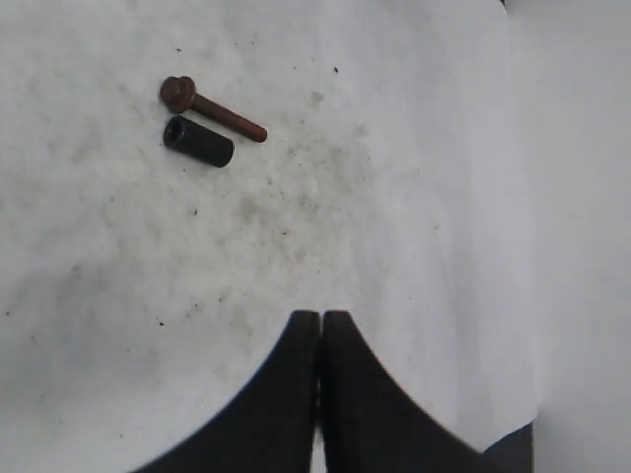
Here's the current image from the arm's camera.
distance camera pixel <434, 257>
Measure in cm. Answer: roughly 49.5 cm
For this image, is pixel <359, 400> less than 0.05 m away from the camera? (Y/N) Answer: N
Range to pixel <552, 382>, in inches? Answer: roughly 27.9 in
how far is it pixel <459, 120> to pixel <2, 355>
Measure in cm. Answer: roughly 51.9 cm
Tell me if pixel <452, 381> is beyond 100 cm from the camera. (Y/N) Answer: N
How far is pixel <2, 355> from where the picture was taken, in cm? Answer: roughly 19.0 cm
